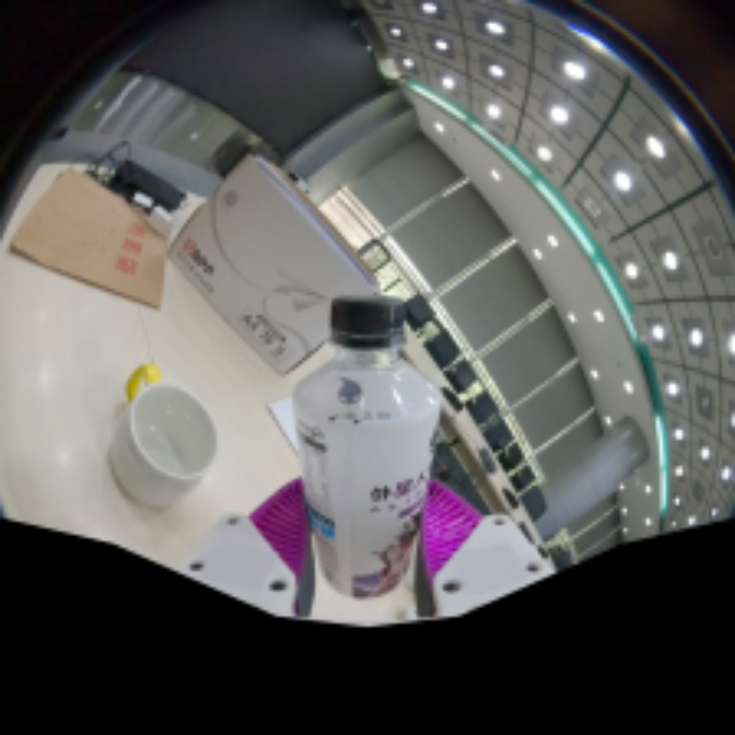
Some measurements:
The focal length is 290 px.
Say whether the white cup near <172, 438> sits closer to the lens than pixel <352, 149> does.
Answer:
yes
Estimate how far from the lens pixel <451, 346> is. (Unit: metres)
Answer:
about 4.67 meters
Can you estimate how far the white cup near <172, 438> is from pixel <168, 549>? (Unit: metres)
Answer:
about 0.11 meters
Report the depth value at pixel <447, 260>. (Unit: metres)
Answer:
about 4.68 meters
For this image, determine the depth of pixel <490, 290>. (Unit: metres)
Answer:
about 4.73 meters
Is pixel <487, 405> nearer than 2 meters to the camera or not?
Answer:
no
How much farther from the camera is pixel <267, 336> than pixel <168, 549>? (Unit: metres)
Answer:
about 0.29 meters
